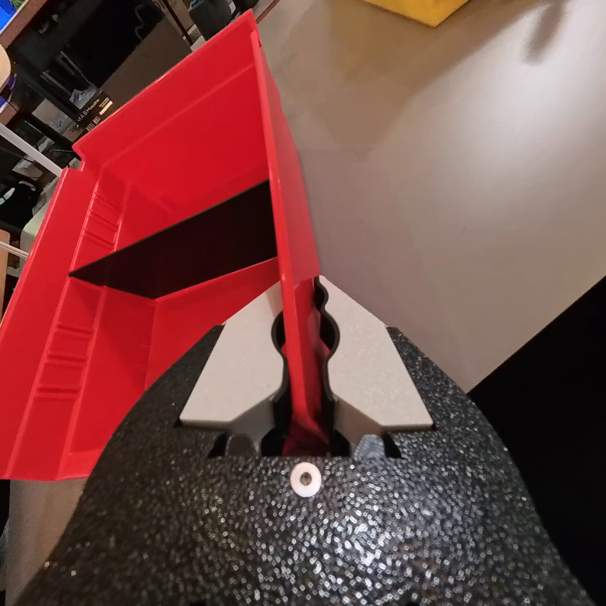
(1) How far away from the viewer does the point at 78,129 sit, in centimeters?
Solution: 269.3cm
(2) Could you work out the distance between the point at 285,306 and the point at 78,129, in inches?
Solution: 156.1in
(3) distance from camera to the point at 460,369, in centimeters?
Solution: 14.6cm
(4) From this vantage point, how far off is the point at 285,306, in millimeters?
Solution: 99mm
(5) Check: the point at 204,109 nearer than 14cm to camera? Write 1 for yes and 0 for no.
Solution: 0
